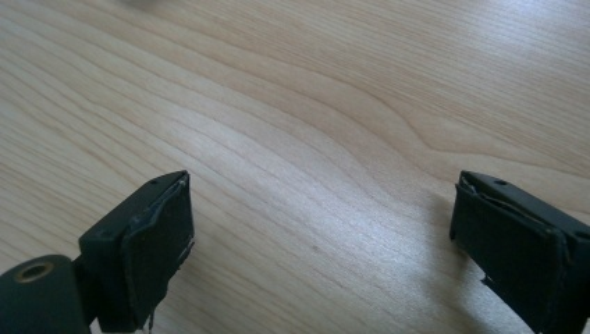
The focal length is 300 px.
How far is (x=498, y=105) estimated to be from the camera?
0.12 meters

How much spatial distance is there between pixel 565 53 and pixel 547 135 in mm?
43

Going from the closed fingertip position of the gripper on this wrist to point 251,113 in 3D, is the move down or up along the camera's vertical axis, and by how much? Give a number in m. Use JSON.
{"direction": "up", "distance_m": 0.029}

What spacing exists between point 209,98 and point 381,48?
0.263 feet

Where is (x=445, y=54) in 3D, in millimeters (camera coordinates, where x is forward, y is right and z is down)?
(131, 66, -49)

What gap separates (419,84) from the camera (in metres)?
0.13

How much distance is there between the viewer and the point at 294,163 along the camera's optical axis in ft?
0.38

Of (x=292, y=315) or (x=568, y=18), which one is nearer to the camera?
(x=292, y=315)

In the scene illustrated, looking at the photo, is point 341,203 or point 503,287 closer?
point 503,287

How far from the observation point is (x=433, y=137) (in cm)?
11.6

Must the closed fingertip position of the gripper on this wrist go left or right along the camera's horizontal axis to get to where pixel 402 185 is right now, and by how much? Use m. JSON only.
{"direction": "right", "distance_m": 0.030}

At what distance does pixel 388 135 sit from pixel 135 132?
0.10 meters

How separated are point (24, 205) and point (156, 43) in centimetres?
9.1

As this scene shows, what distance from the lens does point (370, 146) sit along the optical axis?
11.6 cm

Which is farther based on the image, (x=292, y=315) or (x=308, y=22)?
(x=308, y=22)

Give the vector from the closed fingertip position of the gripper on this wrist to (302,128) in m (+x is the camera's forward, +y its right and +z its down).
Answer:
(0.010, -0.006, -0.022)

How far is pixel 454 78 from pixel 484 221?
0.248 feet

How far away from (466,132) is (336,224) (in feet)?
0.20

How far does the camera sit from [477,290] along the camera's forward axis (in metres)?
0.09

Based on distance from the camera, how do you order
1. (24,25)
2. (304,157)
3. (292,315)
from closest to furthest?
(292,315) < (304,157) < (24,25)

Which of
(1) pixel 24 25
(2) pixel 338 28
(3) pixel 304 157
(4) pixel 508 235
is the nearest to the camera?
(4) pixel 508 235

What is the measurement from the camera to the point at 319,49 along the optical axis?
13.8 centimetres

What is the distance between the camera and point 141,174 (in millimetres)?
121

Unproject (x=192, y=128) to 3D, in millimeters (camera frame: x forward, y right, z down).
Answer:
(127, -43, -16)

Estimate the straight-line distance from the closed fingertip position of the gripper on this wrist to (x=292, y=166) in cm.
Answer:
1.2

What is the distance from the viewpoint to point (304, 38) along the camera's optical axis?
0.14 meters

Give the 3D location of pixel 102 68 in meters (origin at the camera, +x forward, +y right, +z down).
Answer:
(0.146, -0.094, -0.048)
